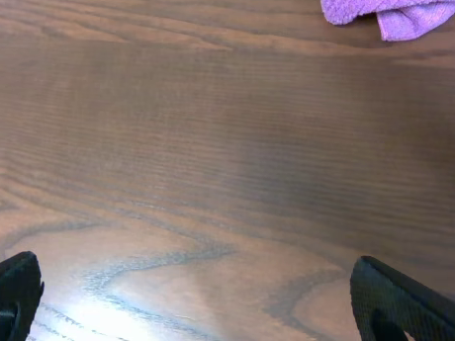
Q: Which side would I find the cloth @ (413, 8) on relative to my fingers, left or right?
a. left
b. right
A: b
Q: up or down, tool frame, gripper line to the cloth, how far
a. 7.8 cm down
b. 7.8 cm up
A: b
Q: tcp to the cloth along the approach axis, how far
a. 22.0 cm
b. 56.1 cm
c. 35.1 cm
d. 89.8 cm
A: a
